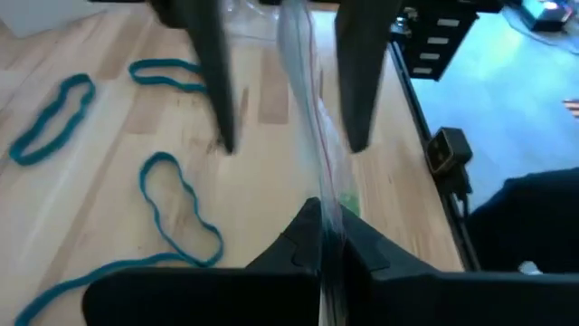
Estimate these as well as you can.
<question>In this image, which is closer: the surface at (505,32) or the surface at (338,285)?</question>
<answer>surface at (338,285)</answer>
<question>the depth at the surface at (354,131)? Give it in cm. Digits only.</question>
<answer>10.4</answer>
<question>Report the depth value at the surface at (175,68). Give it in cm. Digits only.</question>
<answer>46.9</answer>
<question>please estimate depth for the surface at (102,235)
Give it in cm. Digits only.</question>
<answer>30.6</answer>
